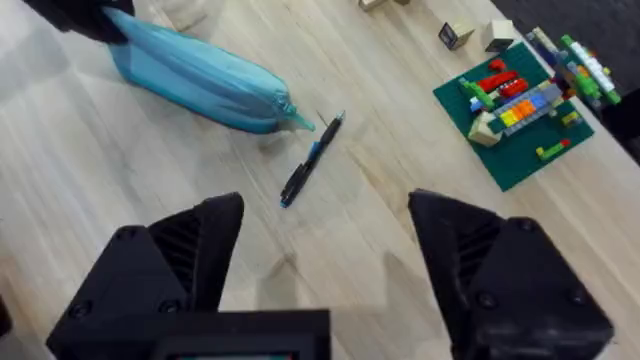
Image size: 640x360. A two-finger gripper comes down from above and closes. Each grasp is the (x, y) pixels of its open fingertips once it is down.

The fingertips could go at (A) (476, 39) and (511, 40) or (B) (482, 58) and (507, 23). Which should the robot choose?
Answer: A

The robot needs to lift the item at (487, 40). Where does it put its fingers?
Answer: [[471, 33], [518, 44]]

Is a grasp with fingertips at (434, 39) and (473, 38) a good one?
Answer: Yes

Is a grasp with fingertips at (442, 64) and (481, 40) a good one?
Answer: No

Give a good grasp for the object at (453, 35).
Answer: [[435, 25], [471, 47]]

